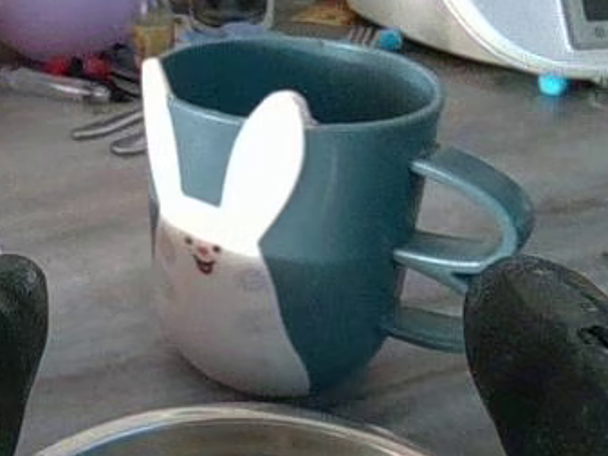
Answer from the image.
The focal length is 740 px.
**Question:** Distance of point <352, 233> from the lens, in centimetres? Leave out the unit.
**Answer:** 18.3

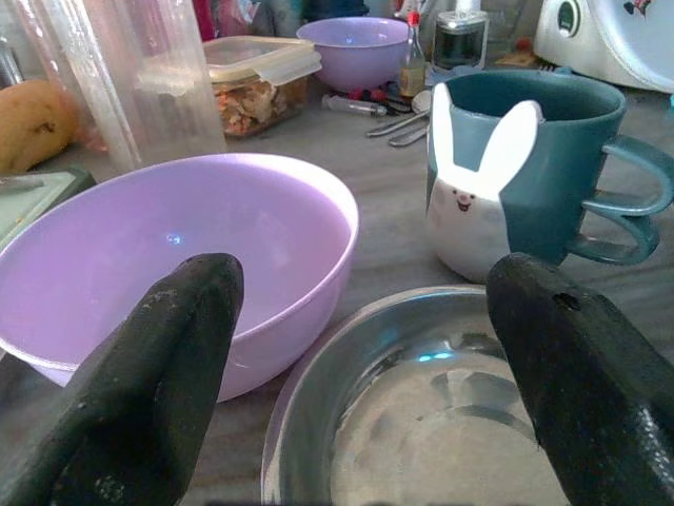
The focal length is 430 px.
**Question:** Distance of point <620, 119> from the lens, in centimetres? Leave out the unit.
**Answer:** 16.8

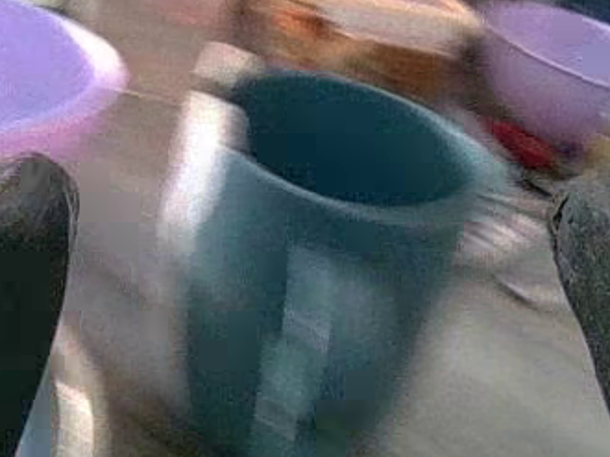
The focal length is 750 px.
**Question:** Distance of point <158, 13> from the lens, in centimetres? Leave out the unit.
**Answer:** 36.9

